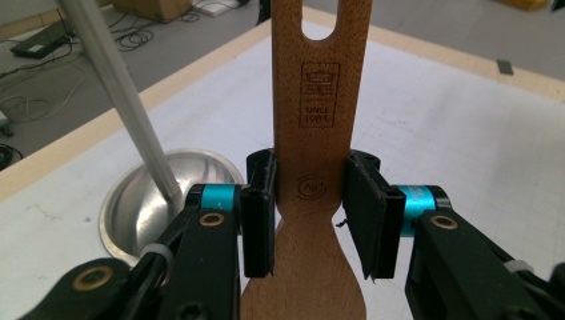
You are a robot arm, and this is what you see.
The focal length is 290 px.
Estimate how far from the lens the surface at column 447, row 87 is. around 447 mm
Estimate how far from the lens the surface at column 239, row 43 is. around 550 mm
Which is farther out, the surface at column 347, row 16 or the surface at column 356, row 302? the surface at column 356, row 302
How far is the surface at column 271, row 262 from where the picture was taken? around 82 mm
